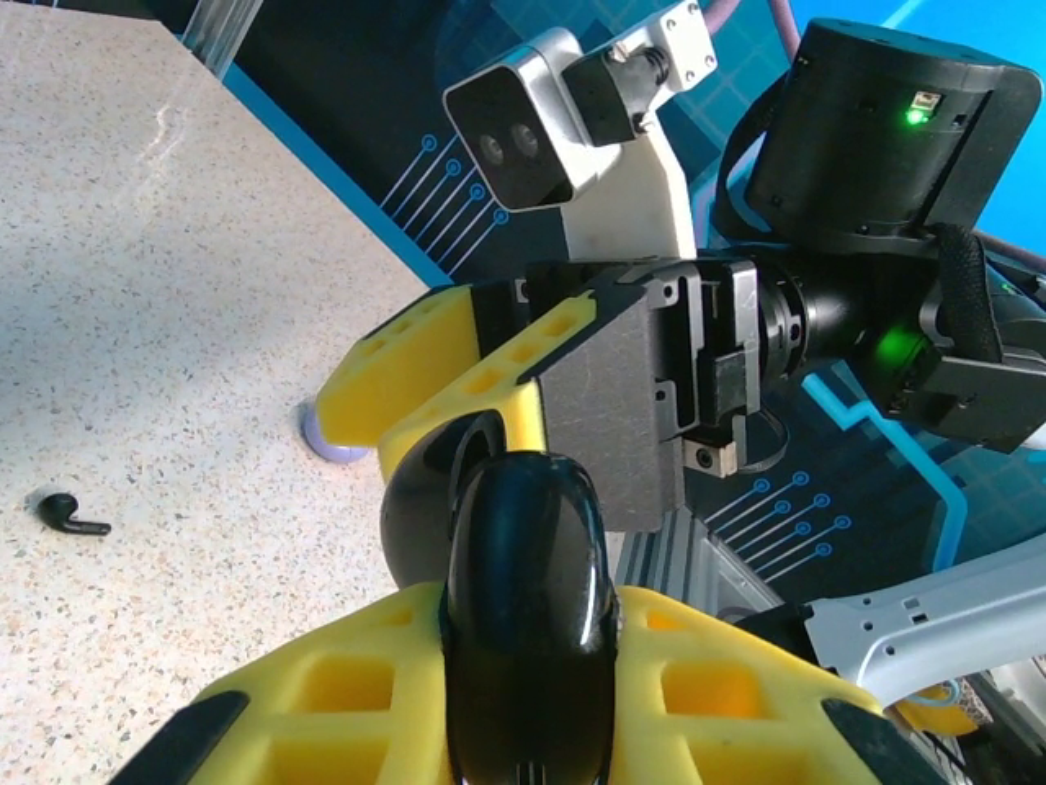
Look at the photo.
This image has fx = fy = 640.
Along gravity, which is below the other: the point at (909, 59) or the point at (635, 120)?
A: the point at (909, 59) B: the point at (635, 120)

B: the point at (635, 120)

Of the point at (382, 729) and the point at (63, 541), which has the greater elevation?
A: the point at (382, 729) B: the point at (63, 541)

A: the point at (382, 729)

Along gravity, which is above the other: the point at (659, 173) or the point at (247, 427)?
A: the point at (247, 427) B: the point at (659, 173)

B: the point at (659, 173)

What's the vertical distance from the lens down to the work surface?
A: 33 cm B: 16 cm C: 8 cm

A: 33 cm

